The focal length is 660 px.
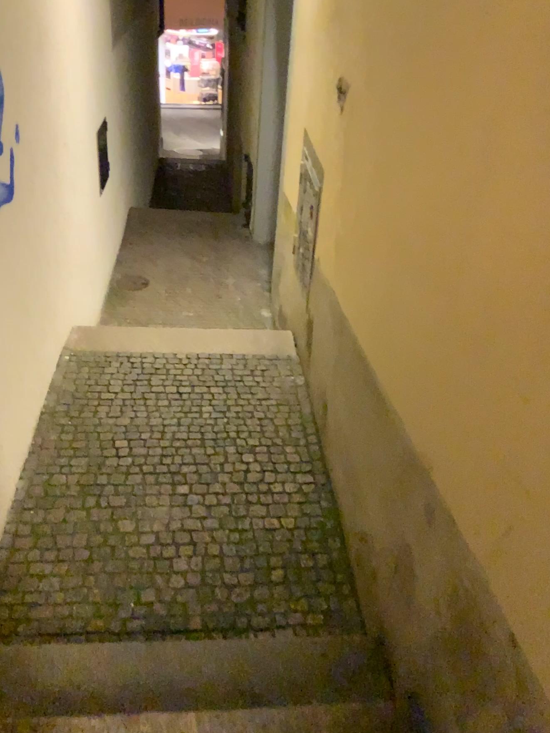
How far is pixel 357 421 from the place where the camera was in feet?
7.88

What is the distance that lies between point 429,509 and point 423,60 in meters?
1.18

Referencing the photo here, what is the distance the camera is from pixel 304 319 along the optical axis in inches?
151

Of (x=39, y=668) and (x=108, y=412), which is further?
(x=108, y=412)

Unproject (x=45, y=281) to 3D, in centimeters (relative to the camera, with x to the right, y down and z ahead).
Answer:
(-113, -42, 325)

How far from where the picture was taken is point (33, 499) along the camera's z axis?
8.89 feet

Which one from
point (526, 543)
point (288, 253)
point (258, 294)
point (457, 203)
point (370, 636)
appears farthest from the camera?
point (258, 294)

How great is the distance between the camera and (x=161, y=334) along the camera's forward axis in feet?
13.5

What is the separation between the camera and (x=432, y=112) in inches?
66.1

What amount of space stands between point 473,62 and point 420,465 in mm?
981

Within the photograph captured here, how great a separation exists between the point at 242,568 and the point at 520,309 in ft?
5.44

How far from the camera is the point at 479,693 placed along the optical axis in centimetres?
133

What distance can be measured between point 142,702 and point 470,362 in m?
1.27

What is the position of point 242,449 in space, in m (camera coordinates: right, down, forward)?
(-0.16, 0.40, 3.15)

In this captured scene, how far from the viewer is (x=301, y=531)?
2701 millimetres

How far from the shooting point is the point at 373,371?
222 cm

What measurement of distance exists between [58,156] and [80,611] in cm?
237

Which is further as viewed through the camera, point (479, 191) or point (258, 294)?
point (258, 294)

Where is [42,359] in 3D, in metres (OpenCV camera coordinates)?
(-1.11, -0.03, 3.15)

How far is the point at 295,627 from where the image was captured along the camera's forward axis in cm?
215

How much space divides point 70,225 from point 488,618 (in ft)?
10.8

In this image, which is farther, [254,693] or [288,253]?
[288,253]

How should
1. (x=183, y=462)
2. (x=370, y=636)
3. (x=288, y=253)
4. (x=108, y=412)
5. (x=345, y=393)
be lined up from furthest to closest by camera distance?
(x=288, y=253)
(x=108, y=412)
(x=183, y=462)
(x=345, y=393)
(x=370, y=636)
